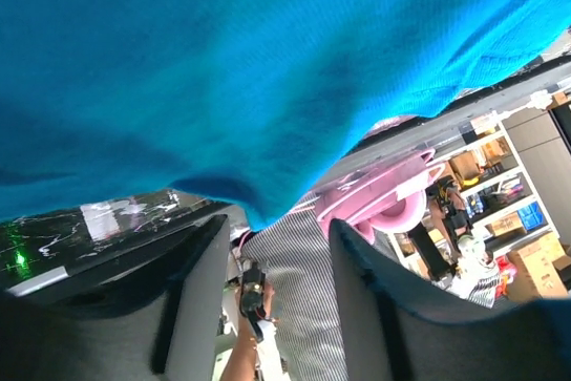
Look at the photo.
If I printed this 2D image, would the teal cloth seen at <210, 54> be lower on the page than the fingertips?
No.
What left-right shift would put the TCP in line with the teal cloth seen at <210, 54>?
Left 7 mm.
